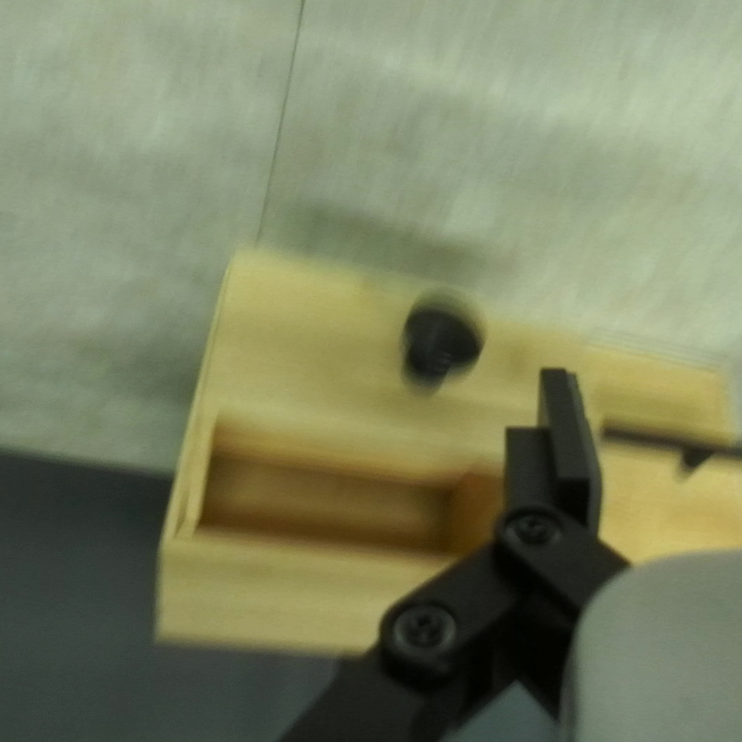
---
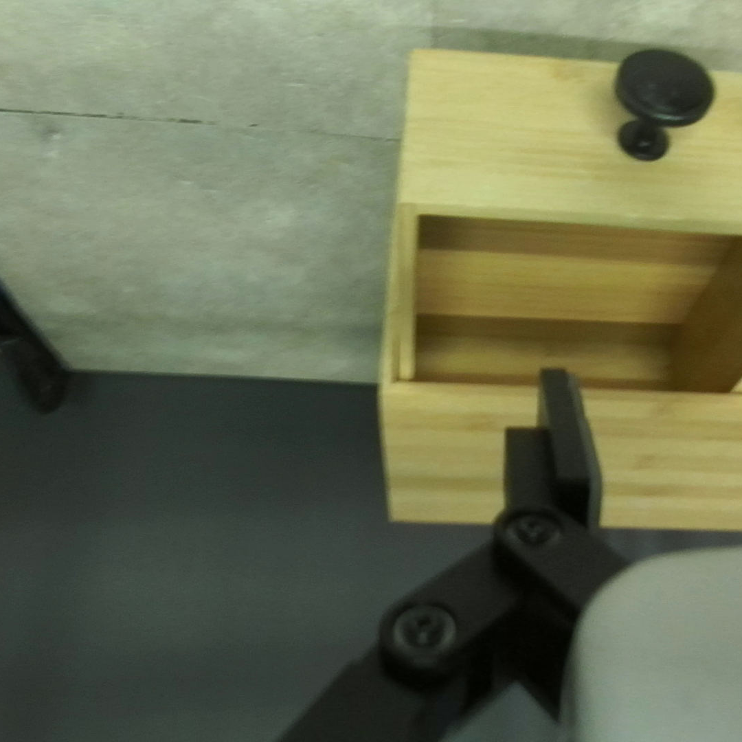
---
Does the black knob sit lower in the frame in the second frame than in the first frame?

no

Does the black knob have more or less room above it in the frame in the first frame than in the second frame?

more

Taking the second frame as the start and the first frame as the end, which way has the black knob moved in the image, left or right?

left

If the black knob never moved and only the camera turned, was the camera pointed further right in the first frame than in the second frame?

yes

